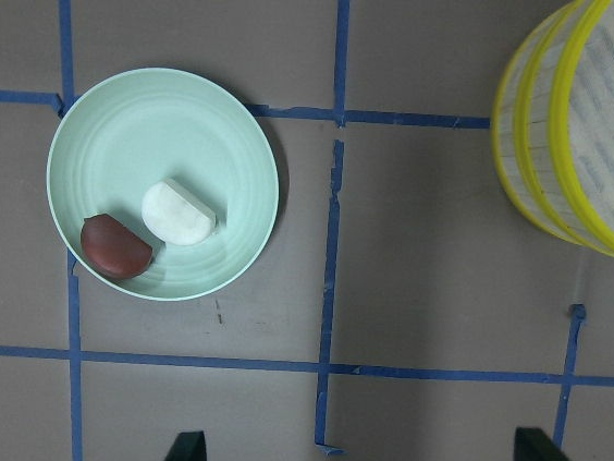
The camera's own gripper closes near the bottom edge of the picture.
Query: Looking through the gripper camera, what's the vertical distance between the gripper's aim line and the plate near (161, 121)?
Result: up: 14.9 cm
Query: Does the end effector need a leftward or rightward shift to align with the plate?
Result: left
Query: would 10 cm of forward travel leave the gripper short of the plate
Yes or no?
Result: yes
